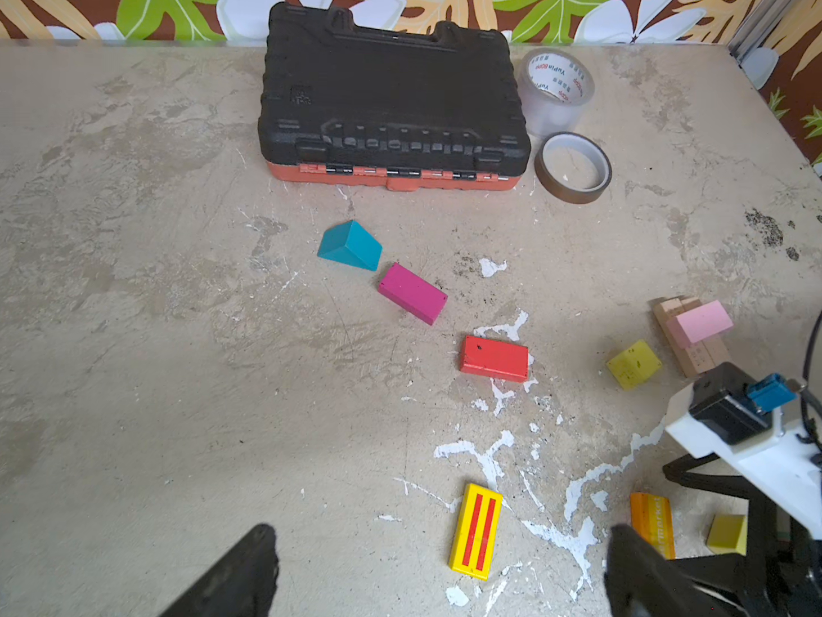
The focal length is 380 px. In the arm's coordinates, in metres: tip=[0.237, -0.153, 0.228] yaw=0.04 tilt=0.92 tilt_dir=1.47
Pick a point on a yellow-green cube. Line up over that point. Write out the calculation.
Yellow-green cube: at (633, 364)
Spot straight below the gripper: (389, 534)
Gap right in the image: about 0.213 m
Gap up in the image: about 0.128 m
Image right, in the arm's axes = (cos(yaw), sin(yaw)) = (cos(0.04), sin(0.04)) = (0.999, 0.040)
Image up, in the arm's axes = (-sin(yaw), cos(yaw)) = (-0.040, 0.999)
Move = gap right * image right + gap up * image up = 0.213 * (0.999, 0.040) + 0.128 * (-0.040, 0.999) = (0.208, 0.136) m
New position = tip + move = (0.237, -0.153) + (0.208, 0.136) = (0.445, -0.017) m
Distance to move = sqrt(0.208^2 + 0.136^2) = 0.249 m
Lined up before the move (within 0.02 m)? 0.249 >= 0.02, so no
